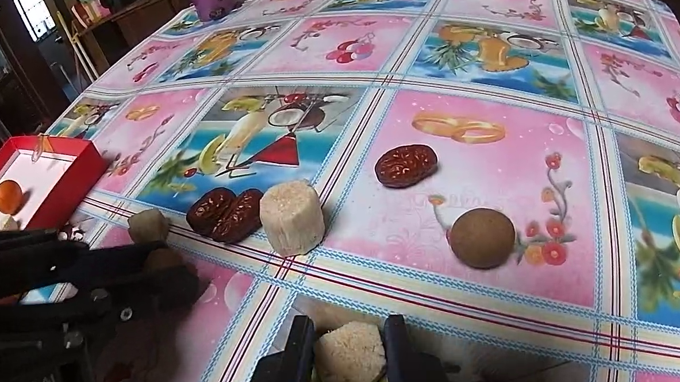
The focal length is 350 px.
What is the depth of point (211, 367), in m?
0.126
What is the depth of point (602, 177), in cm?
14.7
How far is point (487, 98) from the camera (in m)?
0.195
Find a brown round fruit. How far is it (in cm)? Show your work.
Location: (481, 238)
Edge pixels: (465, 264), (500, 212)
Apparent span = sqrt((500 - 465)^2 + (264 - 212)^2) = 63 px
Real span ≈ 2.4 cm
Distance from the camera = focal length * real span / apparent span = 350 * 2.4 / 63 = 13.3 cm
